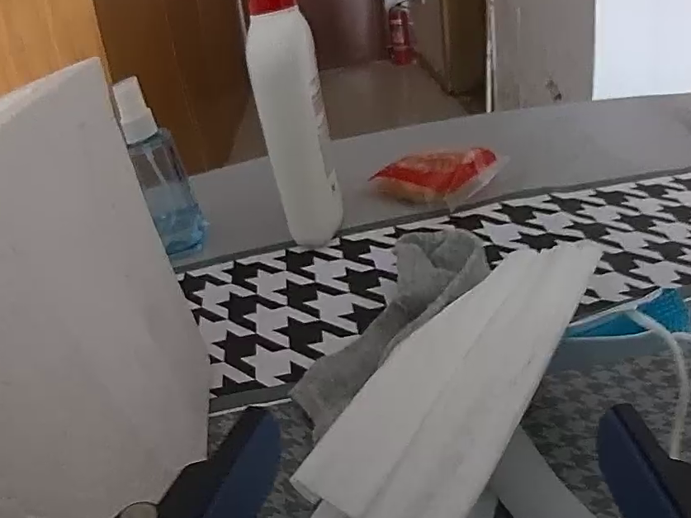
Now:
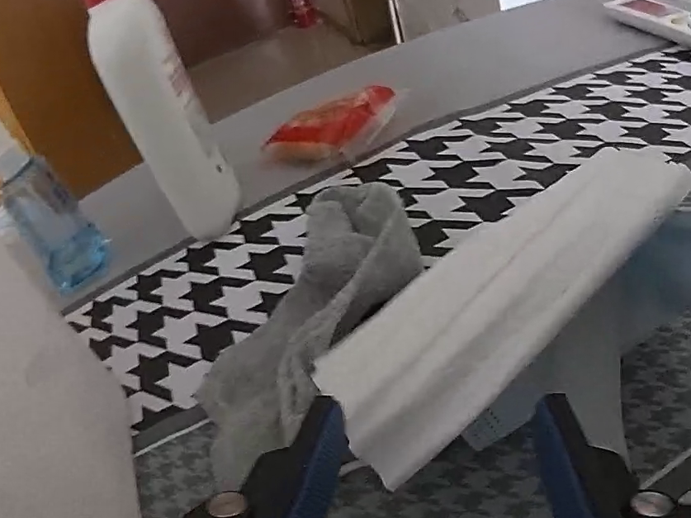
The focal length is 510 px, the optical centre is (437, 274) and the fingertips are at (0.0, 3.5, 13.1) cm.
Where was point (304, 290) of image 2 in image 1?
[395, 315]
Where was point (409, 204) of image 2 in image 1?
[495, 259]
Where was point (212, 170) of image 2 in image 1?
[327, 188]
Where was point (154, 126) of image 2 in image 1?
[289, 137]
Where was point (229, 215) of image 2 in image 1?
[331, 230]
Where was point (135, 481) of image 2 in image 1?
[207, 438]
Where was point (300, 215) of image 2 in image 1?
[395, 245]
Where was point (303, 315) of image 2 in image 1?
[390, 336]
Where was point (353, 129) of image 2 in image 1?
[458, 183]
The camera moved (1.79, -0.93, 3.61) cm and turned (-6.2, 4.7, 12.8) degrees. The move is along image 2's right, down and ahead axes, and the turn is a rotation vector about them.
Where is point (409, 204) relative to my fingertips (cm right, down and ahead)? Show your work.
In image 1: (495, 259)
Lens distortion: small
Without the rotation = (495, 259) rotated by (6.2, -4.7, -12.8) degrees = (443, 196)
Parallax in x = 443 - 409 = 34 px
Pixels from centre = 443 - 437 = 6 px
Depth = (focal length * move right - pixels from centre * move ahead) / parallax = (510 * 1.79 - 6 * 3.61) / 34 = (912.9 - 21.66) / 34 = 891.24 / 34 = 26.2 cm
Right of the camera = (x - centre x) * depth / focal length = (409 - 437) * 26.2 / 510 = -1.4 cm
Down from the camera = (y - centre y) * depth / focal length = (204 - 274) * 26.2 / 510 = -3.6 cm
From the fingertips = (right, down, depth) - fingertips = (-1.4, -3.6, 26.2) - (0.0, 3.5, 13.1) = (-1.4, -7.1, 13.1) cm
Would closing now pinch that exact spot? no
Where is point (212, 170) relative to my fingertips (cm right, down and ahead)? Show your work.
In image 1: (327, 188)
Lens distortion: too large to triangulate
Depth ~ 25.4 cm
Right of the camera ~ -12.2 cm
Down from the camera ~ -5.7 cm
From the fingertips = (right, down, depth) - fingertips = (-12.2, -5.7, 25.4) - (0.0, 3.5, 13.1) = (-12.2, -9.2, 12.3) cm
Would closing now pinch that exact spot? no
